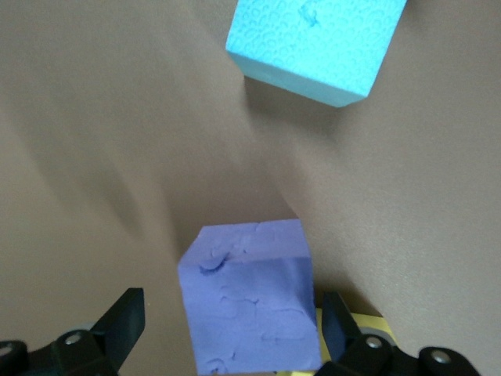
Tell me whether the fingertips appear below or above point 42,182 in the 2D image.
In the 2D image, the fingertips are below point 42,182.
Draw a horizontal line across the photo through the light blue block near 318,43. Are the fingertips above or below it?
In the photo, the fingertips are below the light blue block near 318,43.
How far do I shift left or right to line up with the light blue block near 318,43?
0.035 m right, approximately.
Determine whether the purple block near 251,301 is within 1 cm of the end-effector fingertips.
no
